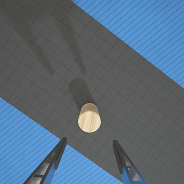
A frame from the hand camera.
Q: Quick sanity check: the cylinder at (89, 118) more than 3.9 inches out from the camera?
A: Yes
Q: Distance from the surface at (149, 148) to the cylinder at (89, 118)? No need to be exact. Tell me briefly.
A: Roughly 6 inches in a straight line.
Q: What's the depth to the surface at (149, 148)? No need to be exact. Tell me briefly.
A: About 10 inches from the camera.
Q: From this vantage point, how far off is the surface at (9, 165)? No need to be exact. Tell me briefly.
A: 10 inches from the camera.
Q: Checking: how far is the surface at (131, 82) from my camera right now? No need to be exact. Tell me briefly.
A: 9 inches.
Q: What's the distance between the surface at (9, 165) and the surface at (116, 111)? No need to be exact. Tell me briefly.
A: Around 10 inches, point to point.
